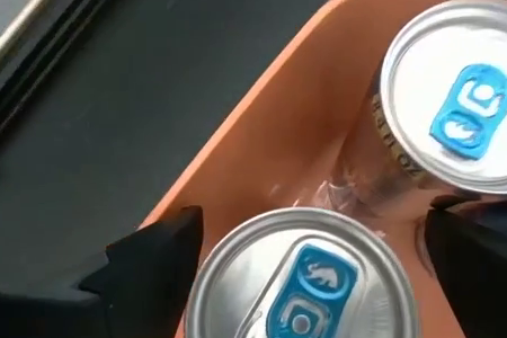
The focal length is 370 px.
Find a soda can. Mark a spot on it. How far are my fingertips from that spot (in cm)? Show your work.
Where the fingertips would meet: pixel (316, 227), depth: about 11.0 cm
Soda can: pixel (476, 125), depth: about 8.0 cm
Forward = object depth - fingertip depth = 8.0 - 11.0 = -3.0 cm
Right of the fingertips: about 3.2 cm
Down from the fingertips: about -2.7 cm
Total distance = sqrt(forward^2 + right^2 + down^2) = sqrt((-3.0)^2 + 3.2^2 + (-2.7)^2) = 5.2 cm
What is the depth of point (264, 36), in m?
0.242
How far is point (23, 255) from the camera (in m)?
0.216
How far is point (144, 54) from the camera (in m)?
0.243
